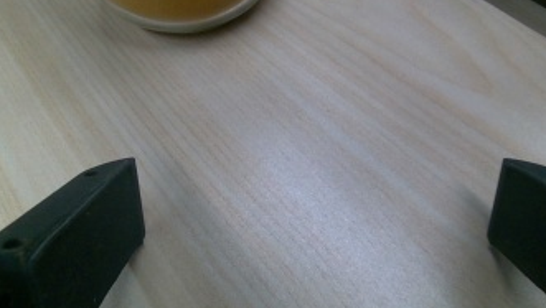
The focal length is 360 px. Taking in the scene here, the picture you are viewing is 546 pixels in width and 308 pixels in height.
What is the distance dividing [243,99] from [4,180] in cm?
10.7

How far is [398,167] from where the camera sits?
0.499ft

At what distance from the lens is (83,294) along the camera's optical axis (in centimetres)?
7.7

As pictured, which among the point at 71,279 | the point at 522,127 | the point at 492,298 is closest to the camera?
the point at 71,279

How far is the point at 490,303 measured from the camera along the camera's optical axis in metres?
0.128

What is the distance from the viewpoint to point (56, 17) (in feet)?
0.640

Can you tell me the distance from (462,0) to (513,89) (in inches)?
2.39

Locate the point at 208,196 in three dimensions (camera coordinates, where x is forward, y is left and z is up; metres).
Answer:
(0.148, 0.026, -0.018)

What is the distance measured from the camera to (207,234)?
0.464 feet

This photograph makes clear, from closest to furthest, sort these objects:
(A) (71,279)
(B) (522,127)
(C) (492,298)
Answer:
(A) (71,279) < (C) (492,298) < (B) (522,127)

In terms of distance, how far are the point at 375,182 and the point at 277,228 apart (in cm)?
4.5

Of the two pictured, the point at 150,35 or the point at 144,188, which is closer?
the point at 144,188

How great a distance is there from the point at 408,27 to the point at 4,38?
212 mm

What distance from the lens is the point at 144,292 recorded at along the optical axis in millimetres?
132

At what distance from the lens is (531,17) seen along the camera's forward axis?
187mm

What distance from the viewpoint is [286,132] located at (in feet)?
0.528

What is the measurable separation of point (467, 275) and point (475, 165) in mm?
47

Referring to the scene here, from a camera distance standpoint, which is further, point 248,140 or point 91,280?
point 248,140

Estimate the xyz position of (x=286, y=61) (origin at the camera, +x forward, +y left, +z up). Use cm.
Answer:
(17.8, -0.7, 4.6)

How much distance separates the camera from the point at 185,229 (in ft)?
0.467

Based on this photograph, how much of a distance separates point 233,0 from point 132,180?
0.114m

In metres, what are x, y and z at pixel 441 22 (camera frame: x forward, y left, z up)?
(0.187, -0.090, 0.071)
